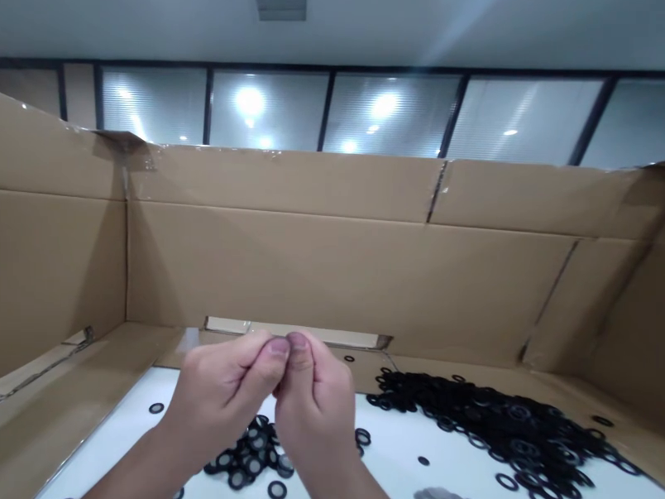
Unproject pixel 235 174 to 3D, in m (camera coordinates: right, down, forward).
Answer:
(-0.220, -0.227, 0.568)

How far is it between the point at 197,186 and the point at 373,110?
327.6 cm

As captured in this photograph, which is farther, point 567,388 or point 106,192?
point 567,388

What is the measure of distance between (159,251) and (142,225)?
0.097 metres

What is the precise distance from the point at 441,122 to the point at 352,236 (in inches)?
99.28

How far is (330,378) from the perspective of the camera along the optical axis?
0.554 ft

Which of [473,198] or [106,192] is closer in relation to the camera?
[106,192]

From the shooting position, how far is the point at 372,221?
0.655 meters

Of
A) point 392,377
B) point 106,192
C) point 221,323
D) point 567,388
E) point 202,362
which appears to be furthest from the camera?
point 567,388

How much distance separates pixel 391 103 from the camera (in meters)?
2.913

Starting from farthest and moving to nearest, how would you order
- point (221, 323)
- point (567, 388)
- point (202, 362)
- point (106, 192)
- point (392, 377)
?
point (567, 388), point (221, 323), point (392, 377), point (106, 192), point (202, 362)

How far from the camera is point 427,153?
9.238 ft

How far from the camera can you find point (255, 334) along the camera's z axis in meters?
0.163

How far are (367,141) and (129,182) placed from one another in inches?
132.18

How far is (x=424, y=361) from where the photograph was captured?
0.734 m

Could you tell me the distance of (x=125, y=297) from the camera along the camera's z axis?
60.3 centimetres

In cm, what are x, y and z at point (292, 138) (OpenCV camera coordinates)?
(-42.8, -149.2, 271.4)

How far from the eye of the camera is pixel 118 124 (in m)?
2.335

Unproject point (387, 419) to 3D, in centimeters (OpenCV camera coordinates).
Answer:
(9.5, 41.0, 49.0)

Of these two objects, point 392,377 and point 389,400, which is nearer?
point 389,400

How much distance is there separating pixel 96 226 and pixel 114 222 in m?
0.065

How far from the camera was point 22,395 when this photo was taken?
30.9 centimetres

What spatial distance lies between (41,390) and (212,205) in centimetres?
58.5
